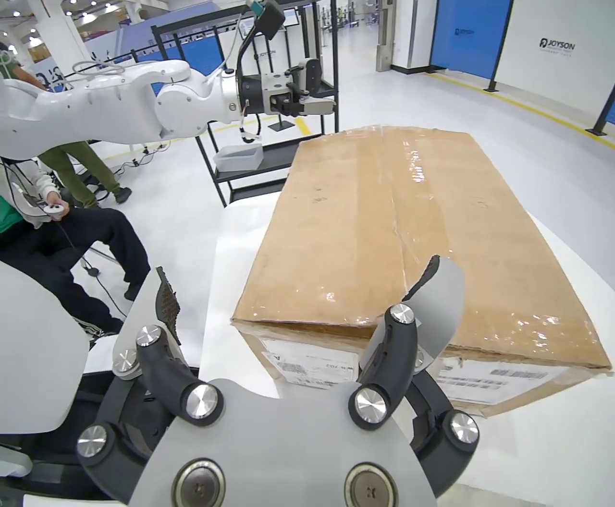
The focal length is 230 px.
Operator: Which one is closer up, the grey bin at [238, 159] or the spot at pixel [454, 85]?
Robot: the grey bin at [238, 159]
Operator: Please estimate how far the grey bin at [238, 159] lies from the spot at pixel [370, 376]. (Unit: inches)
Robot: 57.1 inches
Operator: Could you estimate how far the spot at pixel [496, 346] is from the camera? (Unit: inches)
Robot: 5.0 inches
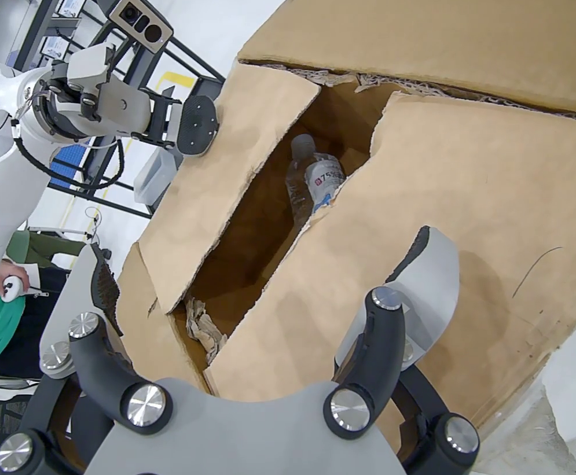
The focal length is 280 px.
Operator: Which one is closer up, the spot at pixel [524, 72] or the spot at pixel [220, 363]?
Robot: the spot at pixel [524, 72]
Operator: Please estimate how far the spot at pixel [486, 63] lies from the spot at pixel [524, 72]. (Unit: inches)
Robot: 0.7 inches
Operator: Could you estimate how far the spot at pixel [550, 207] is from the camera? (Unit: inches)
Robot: 4.2 inches
